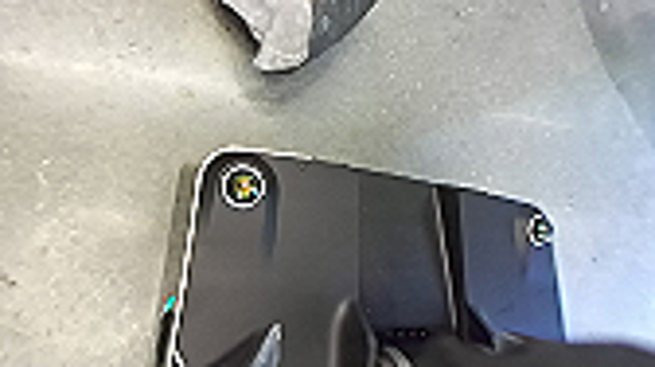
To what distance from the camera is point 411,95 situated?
0.967m

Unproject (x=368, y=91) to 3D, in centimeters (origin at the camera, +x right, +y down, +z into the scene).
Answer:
(10.5, -23.6, 90.7)

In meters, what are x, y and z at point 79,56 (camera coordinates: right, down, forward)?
(-0.471, -0.242, 0.673)

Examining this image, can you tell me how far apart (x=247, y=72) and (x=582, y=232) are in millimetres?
1205

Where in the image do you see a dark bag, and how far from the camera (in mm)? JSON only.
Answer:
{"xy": [333, 21], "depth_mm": 648}

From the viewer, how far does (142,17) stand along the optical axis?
71.8cm

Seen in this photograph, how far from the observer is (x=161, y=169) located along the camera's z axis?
2.295 ft

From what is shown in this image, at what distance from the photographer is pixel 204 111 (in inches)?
29.08

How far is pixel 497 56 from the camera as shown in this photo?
1.123m

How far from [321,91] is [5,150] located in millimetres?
617

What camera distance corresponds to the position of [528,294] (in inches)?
24.52

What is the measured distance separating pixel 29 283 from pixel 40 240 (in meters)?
0.074

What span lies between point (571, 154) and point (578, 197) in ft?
0.494

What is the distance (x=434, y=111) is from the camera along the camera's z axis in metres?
0.996

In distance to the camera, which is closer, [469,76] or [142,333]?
[142,333]

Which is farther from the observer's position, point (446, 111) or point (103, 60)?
point (446, 111)

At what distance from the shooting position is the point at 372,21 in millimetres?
938

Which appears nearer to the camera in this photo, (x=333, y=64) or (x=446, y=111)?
(x=333, y=64)
